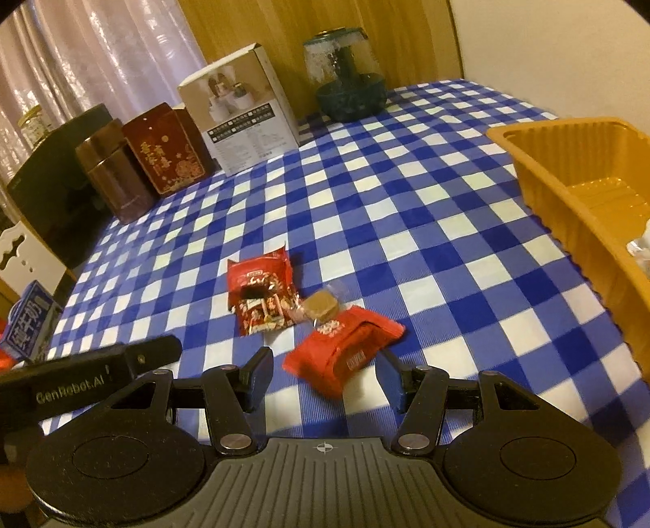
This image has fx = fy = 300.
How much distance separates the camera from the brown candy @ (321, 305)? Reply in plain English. It's about 21.8 centimeters away.
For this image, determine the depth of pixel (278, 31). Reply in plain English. 41.7 centimeters or so.
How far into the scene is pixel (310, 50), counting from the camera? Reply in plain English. Looks like 38.2 centimeters.
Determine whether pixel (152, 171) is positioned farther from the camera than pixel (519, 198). yep
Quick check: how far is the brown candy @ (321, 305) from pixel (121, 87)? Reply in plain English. approx 155.2 centimeters
